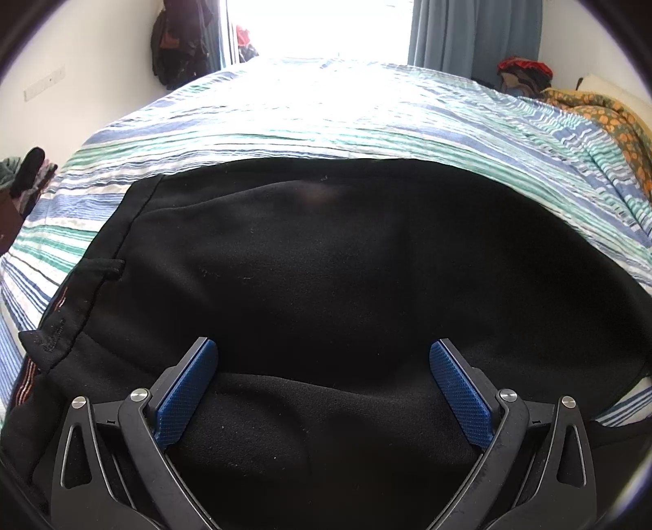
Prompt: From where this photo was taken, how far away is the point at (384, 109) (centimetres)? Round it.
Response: 32 centimetres from the camera.

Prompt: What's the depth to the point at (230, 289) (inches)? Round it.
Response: Depth: 4 inches.

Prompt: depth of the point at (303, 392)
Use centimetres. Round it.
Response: Depth: 9 centimetres.

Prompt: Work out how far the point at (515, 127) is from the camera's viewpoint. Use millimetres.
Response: It's 445 millimetres away.

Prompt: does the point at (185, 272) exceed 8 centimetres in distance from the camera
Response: Yes.

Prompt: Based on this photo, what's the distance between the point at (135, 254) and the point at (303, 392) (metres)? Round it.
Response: 0.12 metres

